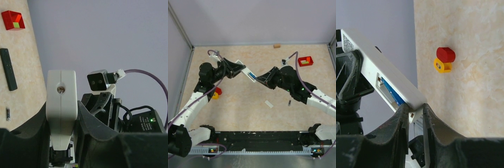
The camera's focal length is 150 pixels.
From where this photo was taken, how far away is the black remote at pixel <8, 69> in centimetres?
49.9 centimeters

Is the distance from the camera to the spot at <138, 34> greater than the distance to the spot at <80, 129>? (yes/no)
yes

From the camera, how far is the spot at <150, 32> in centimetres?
75.8 centimeters

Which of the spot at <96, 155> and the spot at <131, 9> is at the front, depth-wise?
the spot at <96, 155>

